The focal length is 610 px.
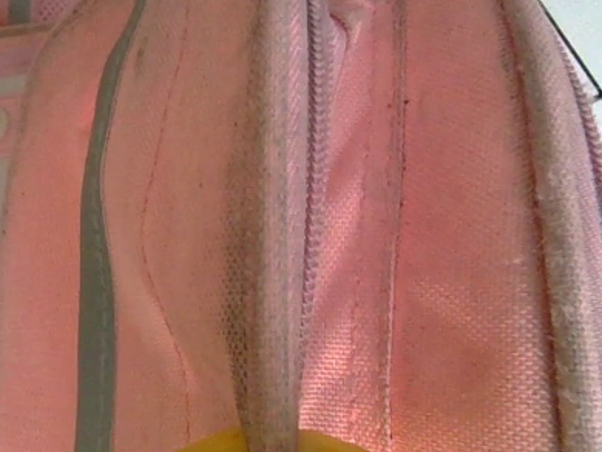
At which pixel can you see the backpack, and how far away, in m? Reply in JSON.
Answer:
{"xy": [454, 252], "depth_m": 0.110}

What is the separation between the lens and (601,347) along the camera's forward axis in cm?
9.5

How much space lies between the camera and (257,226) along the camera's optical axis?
8.8 centimetres

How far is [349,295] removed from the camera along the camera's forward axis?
0.375ft

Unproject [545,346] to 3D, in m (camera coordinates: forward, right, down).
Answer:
(0.096, 0.037, 0.019)

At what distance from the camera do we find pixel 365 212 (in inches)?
4.76

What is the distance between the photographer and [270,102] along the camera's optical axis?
0.091m

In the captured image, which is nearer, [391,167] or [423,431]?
[423,431]

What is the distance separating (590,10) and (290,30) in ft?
1.460

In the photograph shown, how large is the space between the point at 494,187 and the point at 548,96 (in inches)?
0.69

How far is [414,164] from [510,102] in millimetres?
20

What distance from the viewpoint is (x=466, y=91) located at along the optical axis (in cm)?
11.7

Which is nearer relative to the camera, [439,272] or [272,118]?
[272,118]

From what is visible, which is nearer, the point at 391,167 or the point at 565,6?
the point at 391,167

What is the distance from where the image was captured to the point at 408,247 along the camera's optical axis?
0.382ft

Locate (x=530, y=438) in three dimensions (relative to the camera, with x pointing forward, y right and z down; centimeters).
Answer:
(9.3, 3.4, 3.2)

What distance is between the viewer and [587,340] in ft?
0.309
